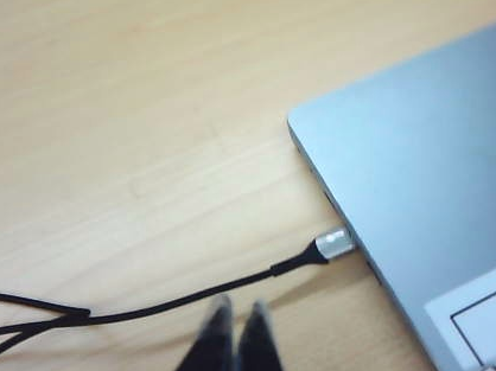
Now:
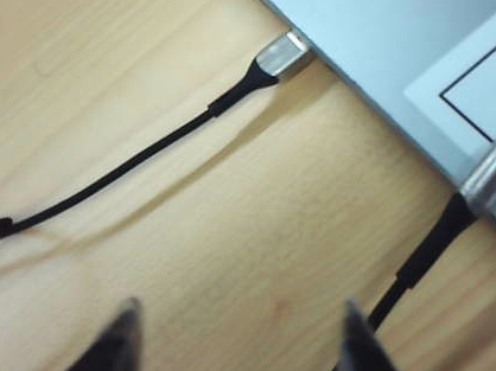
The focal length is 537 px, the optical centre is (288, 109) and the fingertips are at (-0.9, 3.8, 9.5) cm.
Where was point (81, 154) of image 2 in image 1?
[151, 271]
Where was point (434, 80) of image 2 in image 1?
[448, 303]
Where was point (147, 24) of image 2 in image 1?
[230, 180]
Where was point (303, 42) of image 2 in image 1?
[353, 238]
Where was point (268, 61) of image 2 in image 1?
[325, 246]
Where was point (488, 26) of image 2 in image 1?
[491, 275]
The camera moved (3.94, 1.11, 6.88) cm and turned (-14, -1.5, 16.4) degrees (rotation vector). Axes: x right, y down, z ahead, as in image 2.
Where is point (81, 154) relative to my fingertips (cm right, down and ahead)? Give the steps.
In image 1: (151, 271)
Lens distortion: small
Corrected for the turn = (151, 271) rotated by (14, 1.5, -16.4) degrees = (202, 164)
Shift in x = 202 - 81 = 121 px
Pixels from centre = 202 - 288 = -86 px
Depth = (focal length * move right - pixels from centre * move ahead) / shift = (537 * 3.94 - (-86) * 6.88) / 121 = (2115.78 - (-591.68)) / 121 = 2707.46 / 121 = 22.4 cm
Right of the camera = (x - centre x) * depth / focal length = (81 - 288) * 22.4 / 537 = -8.6 cm
Down from the camera = (y - centre y) * depth / focal length = (154 - 109) * 22.4 / 537 = 1.9 cm
From the fingertips = (right, down, depth) - fingertips = (-8.6, 1.9, 22.4) - (-0.9, 3.8, 9.5) = (-7.7, -1.9, 12.9) cm
Between the fingers? no
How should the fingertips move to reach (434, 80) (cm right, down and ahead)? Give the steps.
In image 1: (448, 303)
Lens distortion: small
Corrected for the turn = (448, 303) rotated by (14, 1.5, -16.4) degrees = (484, 115)
Shift in x = 484 - 434 = 50 px
Pixels from centre = 484 - 288 = 196 px
Depth = (focal length * move right - pixels from centre * move ahead) / shift = (537 * 3.94 - 196 * 6.88) / 50 = (2115.78 - 1348.48) / 50 = 767.3 / 50 = 15.3 cm
Right of the camera = (x - centre x) * depth / focal length = (434 - 288) * 15.3 / 537 = 4.2 cm
Down from the camera = (y - centre y) * depth / focal length = (80 - 109) * 15.3 / 537 = -0.8 cm
From the fingertips = (right, down, depth) - fingertips = (4.2, -0.8, 15.3) - (-0.9, 3.8, 9.5) = (5.1, -4.6, 5.8) cm
Between the fingers? no
